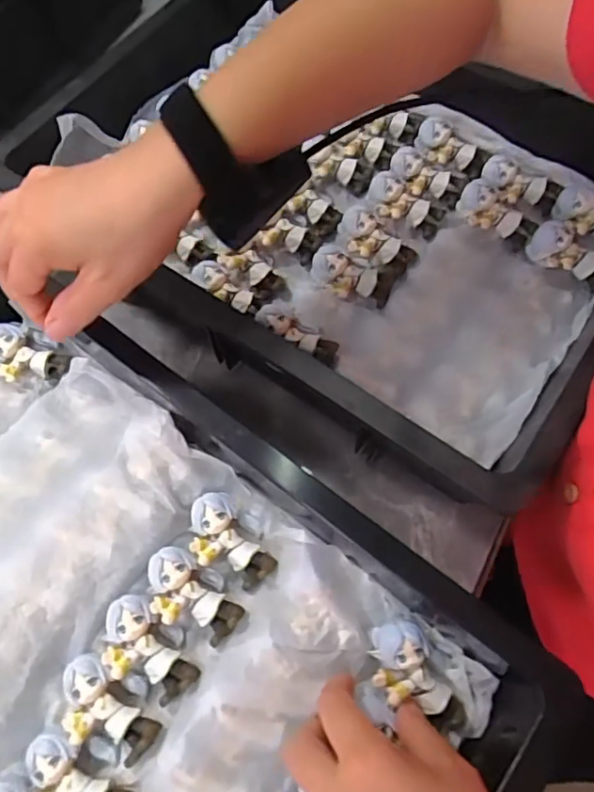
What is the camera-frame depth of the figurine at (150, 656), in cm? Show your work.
Edges: (110, 604), (179, 696)
True span across the view ≈ 6.5 cm
Span in pixels = √((179 − 110)² + (696 − 604)²) = 115 px
Focal length ≈ 570 px
Distance from the camera = focal length × true span / span in pixels = 570 × 6.5 / 115 = 32.2 cm
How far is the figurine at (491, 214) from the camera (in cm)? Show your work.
Edges: (462, 192), (534, 230)
True span across the view ≈ 6.5 cm
Span in pixels = √((534 − 462)² + (230 − 192)²) = 81 px
Distance from the camera = focal length × true span / span in pixels = 570 × 6.5 / 81 = 45.7 cm
